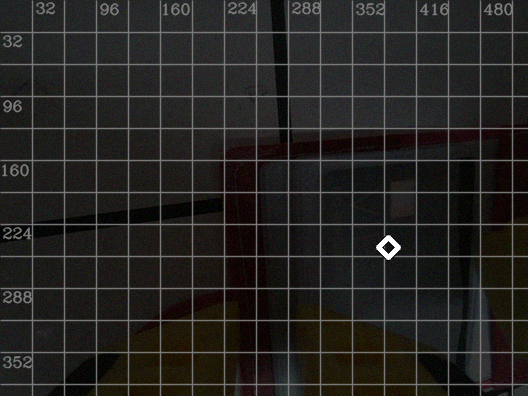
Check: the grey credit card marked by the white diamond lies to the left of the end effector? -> No.
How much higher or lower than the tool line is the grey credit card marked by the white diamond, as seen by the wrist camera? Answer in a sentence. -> You need 1.4 cm up.
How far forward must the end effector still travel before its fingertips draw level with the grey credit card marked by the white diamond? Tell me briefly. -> Still 1.5 cm.
